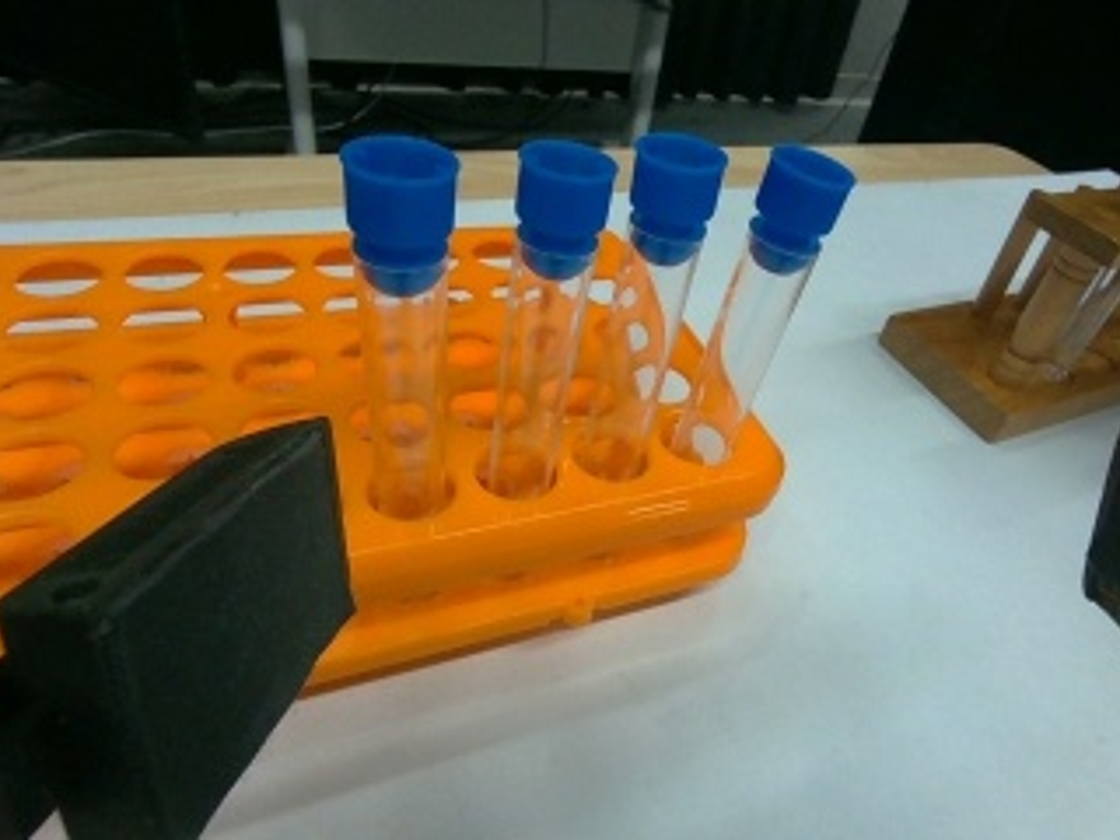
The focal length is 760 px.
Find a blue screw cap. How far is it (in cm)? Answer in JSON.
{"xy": [677, 162], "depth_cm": 13.2}
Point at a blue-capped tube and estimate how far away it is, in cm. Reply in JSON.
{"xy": [806, 180], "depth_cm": 13.3}
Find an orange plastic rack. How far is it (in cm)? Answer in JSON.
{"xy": [106, 355], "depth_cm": 17.1}
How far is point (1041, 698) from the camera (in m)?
0.206
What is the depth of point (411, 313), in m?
0.120
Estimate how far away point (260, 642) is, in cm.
7.0
